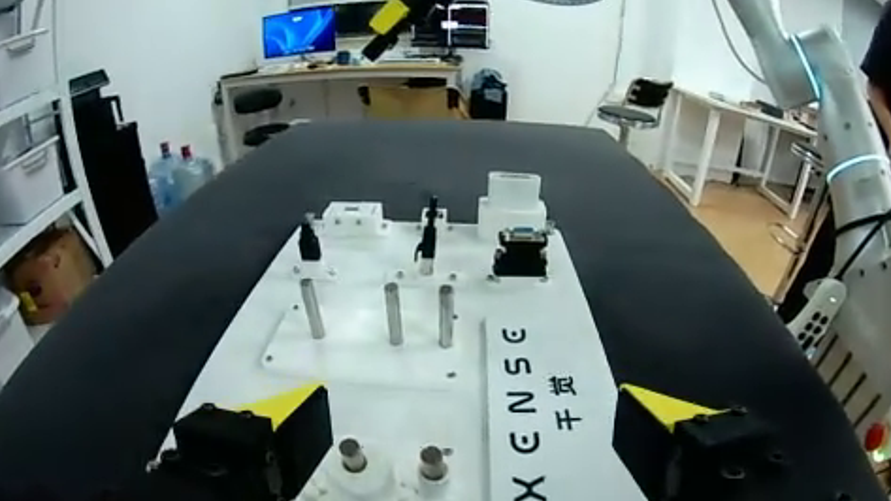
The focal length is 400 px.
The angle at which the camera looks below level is 30°.
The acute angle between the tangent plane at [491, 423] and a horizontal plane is 5°.
